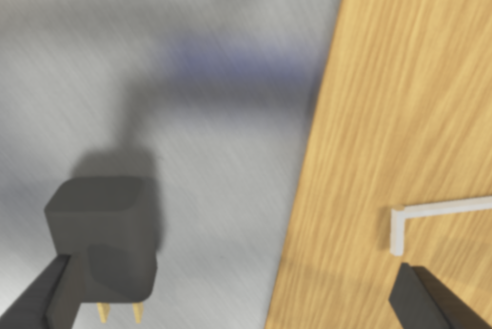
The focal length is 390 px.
The along-axis distance from the fingertips to the charger at (107, 237) works out to 0.005 metres.
The horizontal offset in the image from the tool tip to the hex key at (433, 210) is 0.060 metres to the right.
Right now, the spot at (311, 120) is 0.049 metres from the gripper tips.
